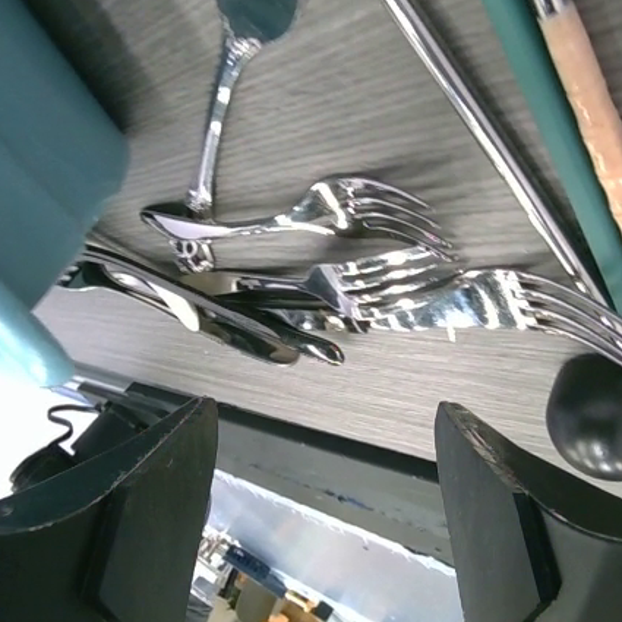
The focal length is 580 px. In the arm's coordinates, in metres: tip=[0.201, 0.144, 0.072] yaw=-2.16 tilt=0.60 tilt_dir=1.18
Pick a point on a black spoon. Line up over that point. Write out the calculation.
Black spoon: pixel (616, 429)
Going straight down, the gripper lands at: (420, 279)
Offset right in the image ~ 0.069 m
Offset up in the image ~ -0.011 m
Image right, in the arm's axes = (cos(yaw), sin(yaw)) = (cos(-2.16), sin(-2.16)) = (-0.556, -0.831)
Image up, in the arm's axes = (-sin(yaw), cos(yaw)) = (0.831, -0.556)
Move = offset right * image right + offset up * image up = 0.069 * (-0.556, -0.831) + (-0.011) * (0.831, -0.556) = (-0.048, -0.051) m
New position = tip + move = (0.201, 0.144) + (-0.048, -0.051) = (0.153, 0.093) m
Distance to move = sqrt((-0.048)**2 + (-0.051)**2) = 0.070 m
Lined up to begin with (within 0.02 m)? 0.070 >= 0.02, so no
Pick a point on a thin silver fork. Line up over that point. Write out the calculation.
Thin silver fork: pixel (350, 286)
Going straight down, the gripper lands at: (420, 279)
Offset right in the image ~ -0.020 m
Offset up in the image ~ -0.011 m
Image right, in the arm's axes = (cos(yaw), sin(yaw)) = (cos(-2.16), sin(-2.16)) = (-0.556, -0.831)
Image up, in the arm's axes = (-sin(yaw), cos(yaw)) = (0.831, -0.556)
Move = offset right * image right + offset up * image up = -0.020 * (-0.556, -0.831) + (-0.011) * (0.831, -0.556) = (0.002, 0.023) m
New position = tip + move = (0.201, 0.144) + (0.002, 0.023) = (0.203, 0.167) m
Distance to move = sqrt(0.002**2 + 0.023**2) = 0.023 m
Lined up to begin with (within 0.02 m)? 0.023 >= 0.02, so no
